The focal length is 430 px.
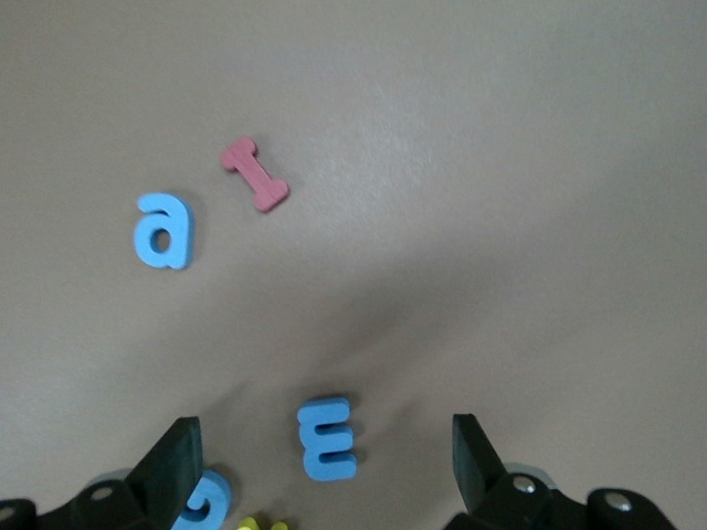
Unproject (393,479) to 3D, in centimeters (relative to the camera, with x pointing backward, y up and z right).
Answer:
(-20.4, -10.2, 1.8)

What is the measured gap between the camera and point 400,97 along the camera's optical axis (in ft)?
0.635

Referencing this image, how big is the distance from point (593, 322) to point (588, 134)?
3.49 inches

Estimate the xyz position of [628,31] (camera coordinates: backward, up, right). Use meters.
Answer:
(-0.194, 0.108, 0.125)

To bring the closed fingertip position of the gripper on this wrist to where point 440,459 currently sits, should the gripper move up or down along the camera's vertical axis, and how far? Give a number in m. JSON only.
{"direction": "down", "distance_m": 0.033}

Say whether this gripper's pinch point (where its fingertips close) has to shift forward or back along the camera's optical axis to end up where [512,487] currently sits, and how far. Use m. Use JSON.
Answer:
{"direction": "back", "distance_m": 0.061}

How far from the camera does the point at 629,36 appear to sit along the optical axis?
19.5cm

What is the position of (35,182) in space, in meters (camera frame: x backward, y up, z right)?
(-0.192, 0.038, -0.145)

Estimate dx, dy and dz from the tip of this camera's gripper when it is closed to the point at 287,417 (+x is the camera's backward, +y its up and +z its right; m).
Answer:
(-0.037, -0.012, -0.021)

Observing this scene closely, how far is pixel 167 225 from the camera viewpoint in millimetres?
189

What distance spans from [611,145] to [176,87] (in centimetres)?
20.1

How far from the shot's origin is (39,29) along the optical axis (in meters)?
0.188

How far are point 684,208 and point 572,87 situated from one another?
78 mm

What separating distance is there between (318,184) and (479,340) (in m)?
0.104

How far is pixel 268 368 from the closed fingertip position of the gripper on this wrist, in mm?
48

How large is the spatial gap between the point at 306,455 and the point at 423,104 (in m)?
0.170

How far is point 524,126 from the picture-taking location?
0.196m

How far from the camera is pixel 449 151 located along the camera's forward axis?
0.642ft

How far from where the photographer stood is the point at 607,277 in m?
0.201

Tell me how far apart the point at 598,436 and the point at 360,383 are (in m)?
0.118

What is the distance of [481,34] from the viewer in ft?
0.633

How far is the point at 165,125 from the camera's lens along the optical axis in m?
0.192
